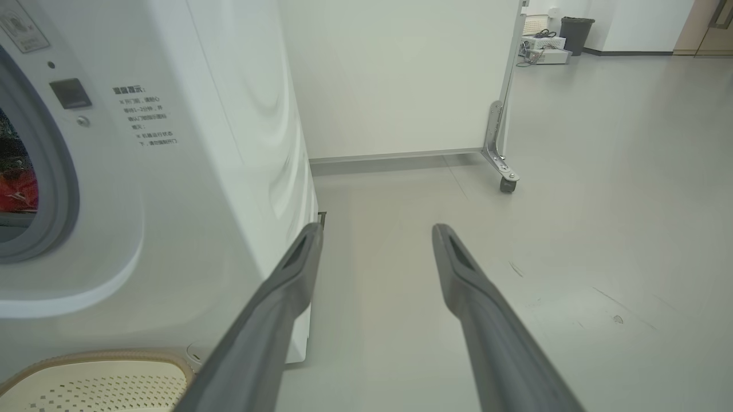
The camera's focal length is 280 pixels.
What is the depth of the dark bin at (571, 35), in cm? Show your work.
Actual span ≈ 29.9 cm
Edges: (559, 34), (586, 37)
Span in pixels = √((586 − 559)² + (37 − 34)²) = 27 px
Distance from the camera = focal length × actual span ÷ span in pixels = 280 × 29.9 ÷ 27 = 310.1 cm
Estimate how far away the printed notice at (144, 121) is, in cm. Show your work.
Actual span ≈ 4.5 cm
Edges: (133, 84), (152, 146)
Span in pixels = √((152 − 133)² + (146 − 84)²) = 65 px
Distance from the camera = focal length × actual span ÷ span in pixels = 280 × 4.5 ÷ 65 = 19.4 cm
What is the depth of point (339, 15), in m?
0.71
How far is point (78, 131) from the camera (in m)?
0.22
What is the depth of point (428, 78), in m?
0.84
